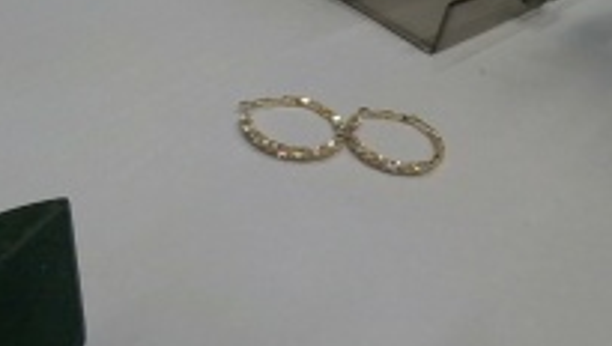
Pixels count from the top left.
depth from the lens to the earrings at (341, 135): 277 mm
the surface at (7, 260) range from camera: 73 mm
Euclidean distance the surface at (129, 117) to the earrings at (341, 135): 87 mm
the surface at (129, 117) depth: 264 mm
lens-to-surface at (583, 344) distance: 209 mm
